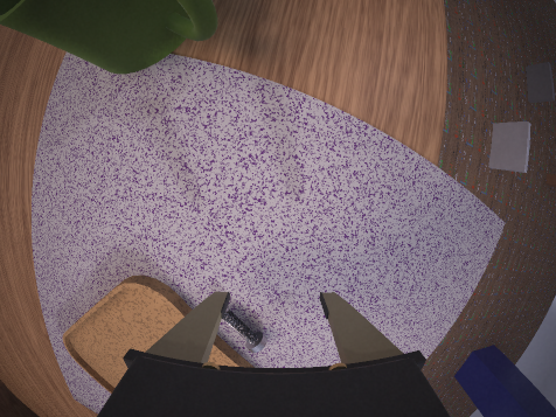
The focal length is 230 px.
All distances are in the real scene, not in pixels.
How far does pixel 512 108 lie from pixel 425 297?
1868 mm

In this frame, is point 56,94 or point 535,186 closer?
point 56,94

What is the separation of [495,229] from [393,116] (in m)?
0.143

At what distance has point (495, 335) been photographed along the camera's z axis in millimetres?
1330

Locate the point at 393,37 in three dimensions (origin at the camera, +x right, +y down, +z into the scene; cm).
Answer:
(7.5, -11.1, 10.9)

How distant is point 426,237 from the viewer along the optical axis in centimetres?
13.5

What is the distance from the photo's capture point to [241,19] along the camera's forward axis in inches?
4.11

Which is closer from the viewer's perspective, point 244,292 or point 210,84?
point 210,84

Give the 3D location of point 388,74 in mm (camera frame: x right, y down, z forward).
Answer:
(68, -83, 114)

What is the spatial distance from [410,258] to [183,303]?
0.156 m

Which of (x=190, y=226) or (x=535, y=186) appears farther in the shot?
(x=535, y=186)

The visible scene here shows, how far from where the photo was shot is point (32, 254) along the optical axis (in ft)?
0.416

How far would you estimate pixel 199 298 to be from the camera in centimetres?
13.7

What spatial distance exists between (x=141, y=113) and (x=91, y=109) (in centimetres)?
4.5

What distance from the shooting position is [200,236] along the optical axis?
12.8 cm

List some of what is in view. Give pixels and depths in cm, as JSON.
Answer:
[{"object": "bolt", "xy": [252, 339], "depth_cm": 13.3}]

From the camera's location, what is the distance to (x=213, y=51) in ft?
0.356

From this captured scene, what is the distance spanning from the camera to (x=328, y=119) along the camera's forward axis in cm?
11.8
